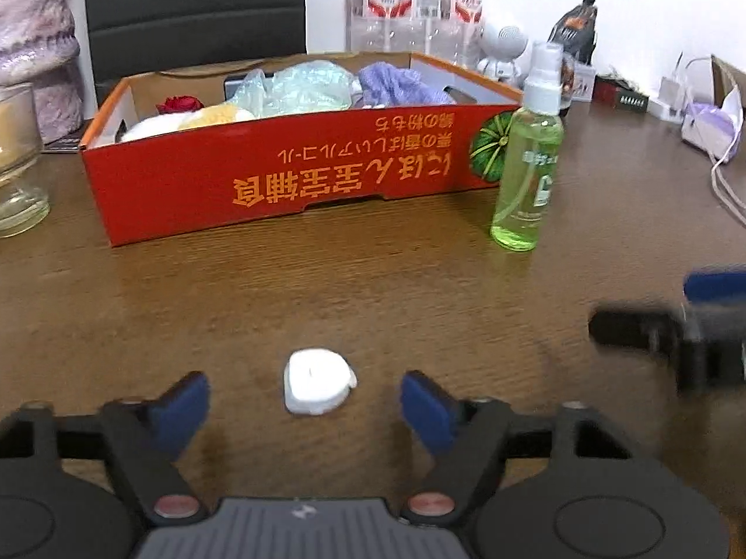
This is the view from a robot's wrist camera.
How far back from the lens is the small white case in inches? Leave out the unit.
=> 6.4
Width across the small white case, please. In inches, please. Leave out the unit.
=> 1.2
